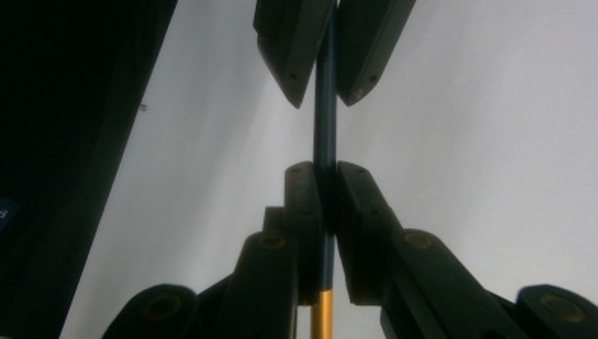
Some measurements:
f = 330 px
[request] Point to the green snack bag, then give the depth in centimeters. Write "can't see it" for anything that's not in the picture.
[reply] can't see it
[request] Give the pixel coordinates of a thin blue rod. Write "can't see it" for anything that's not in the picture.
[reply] (324,121)
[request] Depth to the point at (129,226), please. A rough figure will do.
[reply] Along the camera's viewing axis, the point at (129,226) is 16cm out.
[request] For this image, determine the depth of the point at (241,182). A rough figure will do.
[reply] The point at (241,182) appears at a camera distance of 17cm.
